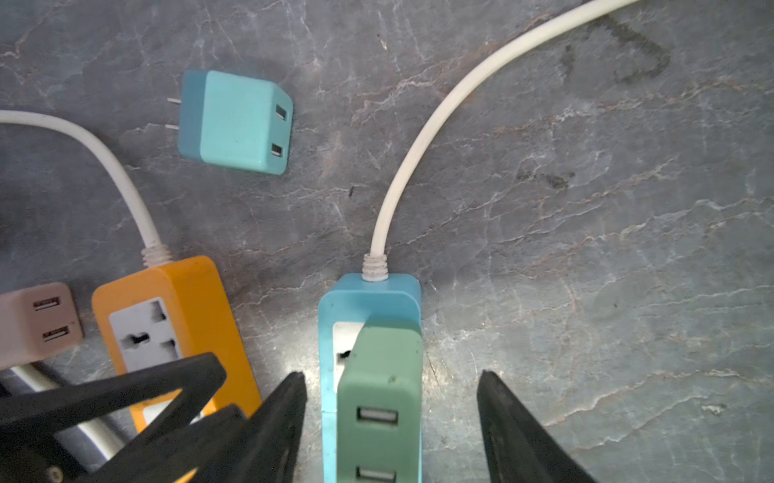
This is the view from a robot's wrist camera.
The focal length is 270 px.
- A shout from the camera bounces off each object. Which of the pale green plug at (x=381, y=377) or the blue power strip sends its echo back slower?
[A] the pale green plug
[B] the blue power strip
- [B]
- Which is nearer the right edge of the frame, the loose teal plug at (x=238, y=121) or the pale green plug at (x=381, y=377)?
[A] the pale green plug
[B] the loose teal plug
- [A]
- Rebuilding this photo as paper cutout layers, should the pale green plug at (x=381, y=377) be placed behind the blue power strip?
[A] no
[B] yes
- [A]
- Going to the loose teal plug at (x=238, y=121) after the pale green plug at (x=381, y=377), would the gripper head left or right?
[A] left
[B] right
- [A]
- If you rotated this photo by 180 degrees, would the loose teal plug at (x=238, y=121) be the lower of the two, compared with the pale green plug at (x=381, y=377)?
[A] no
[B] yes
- [B]
